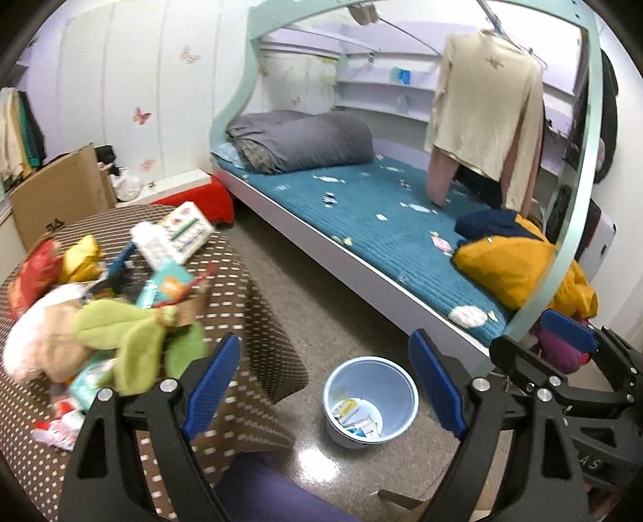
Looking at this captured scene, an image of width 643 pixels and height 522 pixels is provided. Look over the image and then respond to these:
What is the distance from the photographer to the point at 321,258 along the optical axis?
0.910m

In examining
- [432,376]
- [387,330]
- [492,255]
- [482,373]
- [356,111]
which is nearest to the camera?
[432,376]

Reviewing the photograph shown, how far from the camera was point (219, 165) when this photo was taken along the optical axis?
1488 mm

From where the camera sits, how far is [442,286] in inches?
24.59

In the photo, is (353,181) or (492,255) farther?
(353,181)

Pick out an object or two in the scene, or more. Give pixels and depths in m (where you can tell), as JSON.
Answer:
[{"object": "yellow jacket", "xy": [519, 265], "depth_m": 0.487}, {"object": "light blue bin", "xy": [371, 402], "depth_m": 0.748}, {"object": "cardboard box", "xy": [60, 193]}, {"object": "brown dotted table", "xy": [257, 321], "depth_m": 0.279}, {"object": "grey rolled quilt", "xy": [306, 145], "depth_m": 1.267}, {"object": "teal cover", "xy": [382, 217], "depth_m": 0.935}]

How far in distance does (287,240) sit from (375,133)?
1176 millimetres

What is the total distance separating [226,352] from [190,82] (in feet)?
5.974

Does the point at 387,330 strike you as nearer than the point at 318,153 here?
Yes

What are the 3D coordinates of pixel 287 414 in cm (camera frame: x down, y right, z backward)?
(49.3, -12.3, -72.2)

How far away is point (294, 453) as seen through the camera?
614 millimetres

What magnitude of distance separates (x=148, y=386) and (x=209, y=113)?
71.35 inches

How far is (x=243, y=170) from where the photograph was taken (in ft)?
4.313

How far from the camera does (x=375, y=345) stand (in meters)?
0.971

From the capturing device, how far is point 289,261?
4.483 ft

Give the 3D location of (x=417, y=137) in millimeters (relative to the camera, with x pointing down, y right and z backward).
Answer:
(-948, 678, -1528)

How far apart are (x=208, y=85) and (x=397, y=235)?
5.162ft

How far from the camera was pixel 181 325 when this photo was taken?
152mm
